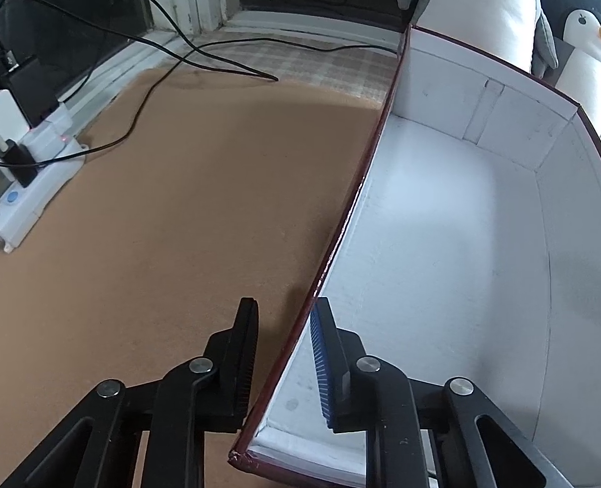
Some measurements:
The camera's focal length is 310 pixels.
Say the depth of pixel (435, 390). [cm]
approx. 7.4 centimetres
Which sits in front relative to the camera, pixel (306, 441) or pixel (95, 286)?
pixel (306, 441)
Tell me how far into the scene pixel (209, 291) sits, measured from the camera. [cm]
approx. 19.0 centimetres
In the actual world, pixel (209, 291) is how far from pixel (306, 441)? [cm]
approx. 11.1 centimetres
What distance is pixel (267, 189) from the camera at? [cm]
approx. 23.4 centimetres
